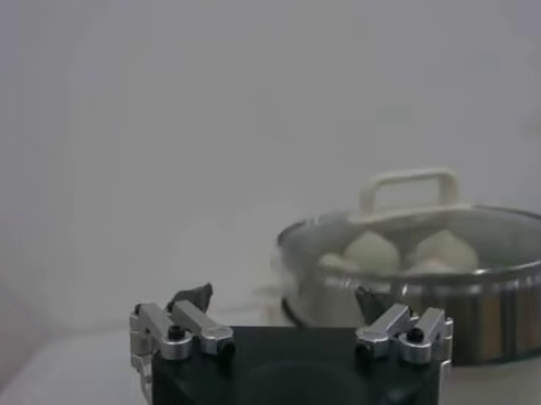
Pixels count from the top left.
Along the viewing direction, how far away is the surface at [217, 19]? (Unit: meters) 0.644
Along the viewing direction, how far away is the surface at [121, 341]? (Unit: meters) 0.610
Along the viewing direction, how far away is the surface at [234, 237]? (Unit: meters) 0.724
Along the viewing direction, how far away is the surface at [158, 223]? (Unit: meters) 0.700
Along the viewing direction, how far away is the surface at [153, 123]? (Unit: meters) 0.664
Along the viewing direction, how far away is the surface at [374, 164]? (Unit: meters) 0.731
